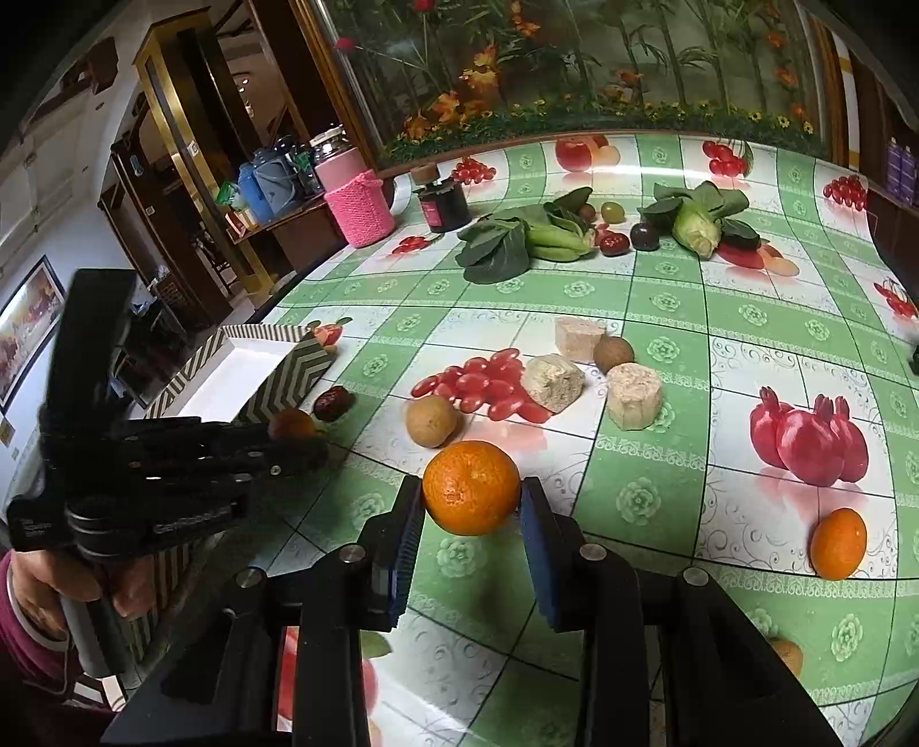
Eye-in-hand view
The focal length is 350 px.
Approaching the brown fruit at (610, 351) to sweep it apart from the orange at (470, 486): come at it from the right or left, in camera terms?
left
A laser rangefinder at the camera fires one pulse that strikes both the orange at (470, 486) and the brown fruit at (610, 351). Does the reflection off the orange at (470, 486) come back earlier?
yes
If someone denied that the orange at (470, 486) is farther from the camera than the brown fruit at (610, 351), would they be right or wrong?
right
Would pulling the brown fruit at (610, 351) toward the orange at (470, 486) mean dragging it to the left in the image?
yes
